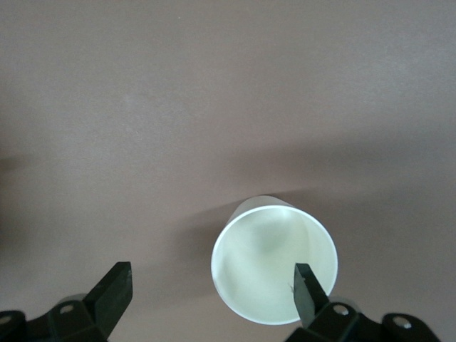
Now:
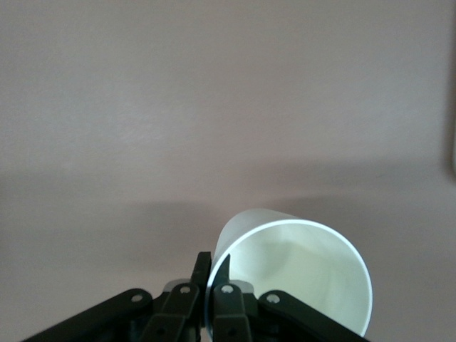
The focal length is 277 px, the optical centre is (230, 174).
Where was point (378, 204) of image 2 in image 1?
out of view
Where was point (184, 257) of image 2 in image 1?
[296, 184]
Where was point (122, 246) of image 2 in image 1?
[215, 186]
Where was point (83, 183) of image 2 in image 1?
[154, 116]
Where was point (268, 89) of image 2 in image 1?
out of view
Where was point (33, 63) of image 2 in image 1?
out of view
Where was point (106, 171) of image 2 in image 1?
[179, 94]
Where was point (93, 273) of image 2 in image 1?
[186, 227]
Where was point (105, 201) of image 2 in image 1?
[184, 133]
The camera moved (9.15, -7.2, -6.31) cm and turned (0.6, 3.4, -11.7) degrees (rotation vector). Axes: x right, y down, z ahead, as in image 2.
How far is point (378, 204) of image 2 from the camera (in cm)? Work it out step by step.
Match in image 1: out of view, so can't triangulate
Estimated depth: about 30.7 cm
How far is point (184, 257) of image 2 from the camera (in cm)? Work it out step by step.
Match in image 1: (296, 184)
Lens distortion: small
With the camera's turn undone = (296, 184) rotated by (-0.6, -3.4, 11.7) degrees = (275, 198)
Shift in x = 275 - 184 = 91 px
Pixels from centre = 275 - 230 = 45 px
Depth = (focal length * move right - pixels from centre * move ahead) / shift = (277 * 9.15 - 45 * (-6.31)) / 91 = (2534.55 - (-283.95)) / 91 = 2818.5 / 91 = 31.0 cm
